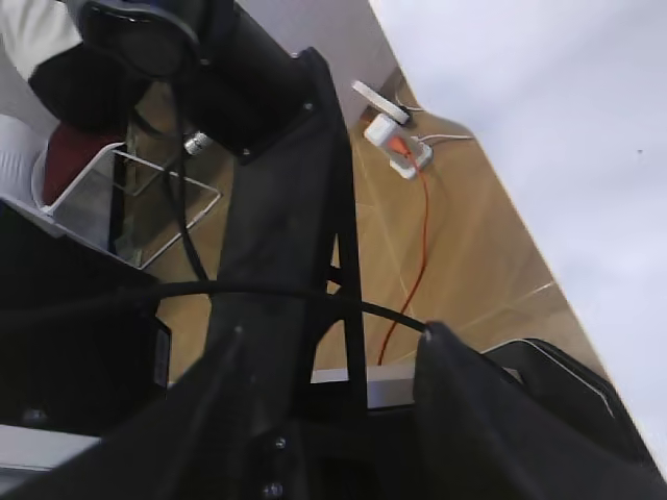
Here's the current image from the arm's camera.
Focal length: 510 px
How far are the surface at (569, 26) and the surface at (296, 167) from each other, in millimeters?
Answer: approx. 224 mm
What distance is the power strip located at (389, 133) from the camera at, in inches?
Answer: approx. 50.9 in
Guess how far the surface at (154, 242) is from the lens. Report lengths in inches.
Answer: approx. 91.9 in
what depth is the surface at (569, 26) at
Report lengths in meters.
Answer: approx. 0.336 m
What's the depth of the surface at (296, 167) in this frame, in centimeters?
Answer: approx. 43.4 cm
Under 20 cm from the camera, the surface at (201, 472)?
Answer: yep
